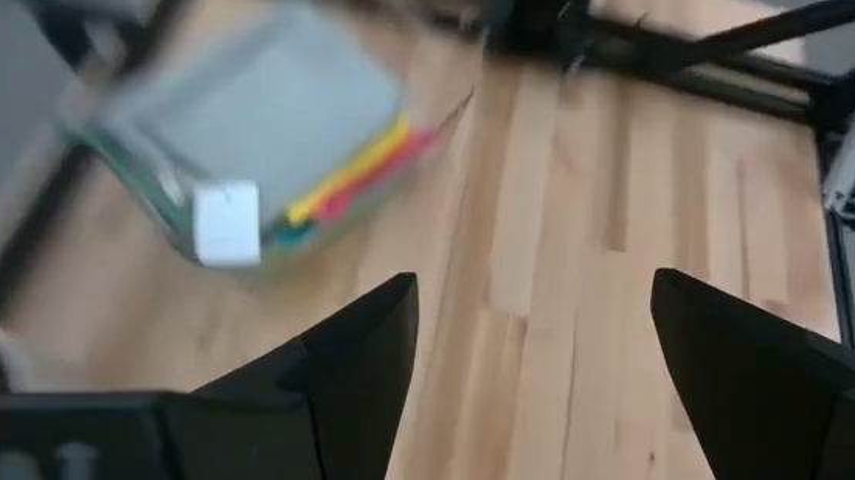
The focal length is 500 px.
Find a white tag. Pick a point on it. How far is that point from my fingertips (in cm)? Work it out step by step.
Where the fingertips would meet: at (533, 294), depth ~ 11.0 cm
White tag: at (225, 201), depth ~ 30.7 cm
Forward = object depth - fingertip depth = 30.7 - 11.0 = 19.7 cm
Right of the fingertips ~ -17.0 cm
Down from the fingertips ~ -2.2 cm
Total distance = sqrt(forward**2 + right**2 + down**2) = sqrt(19.7**2 + (-17.0)**2 + (-2.2)**2) = 26.1 cm
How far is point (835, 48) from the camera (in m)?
0.596
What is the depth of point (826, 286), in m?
0.519
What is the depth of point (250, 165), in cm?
32.7
